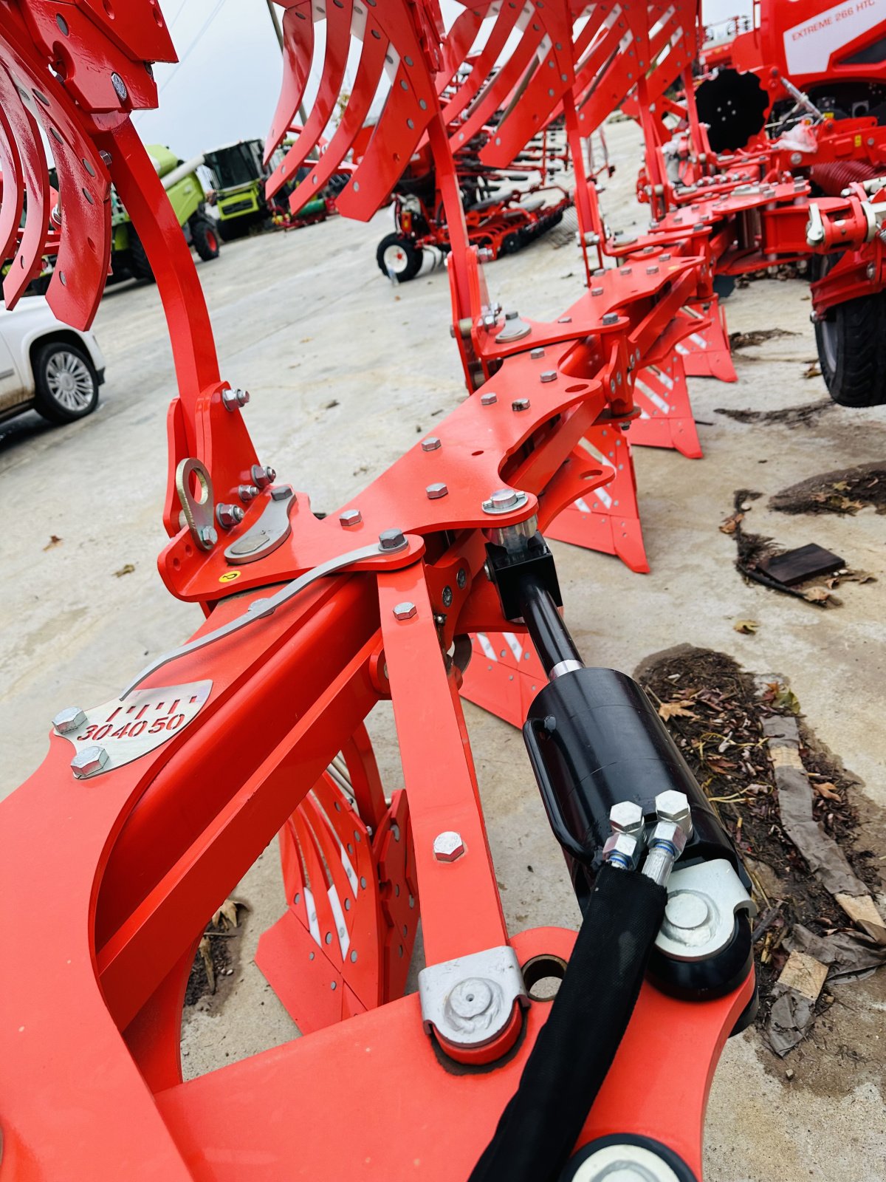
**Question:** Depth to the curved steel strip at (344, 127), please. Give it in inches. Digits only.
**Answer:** 147.4

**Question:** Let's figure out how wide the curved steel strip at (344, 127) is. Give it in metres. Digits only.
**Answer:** 0.074

